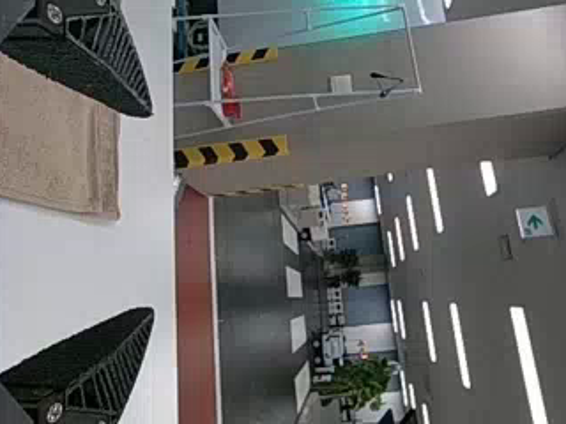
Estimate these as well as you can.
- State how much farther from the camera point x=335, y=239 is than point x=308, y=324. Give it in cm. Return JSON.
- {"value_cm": 343}
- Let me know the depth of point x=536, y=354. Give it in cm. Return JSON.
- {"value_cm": 334}
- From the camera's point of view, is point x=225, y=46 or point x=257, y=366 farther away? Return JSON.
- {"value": "point x=257, y=366"}
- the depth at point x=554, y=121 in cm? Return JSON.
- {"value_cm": 216}
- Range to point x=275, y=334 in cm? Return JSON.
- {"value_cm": 520}
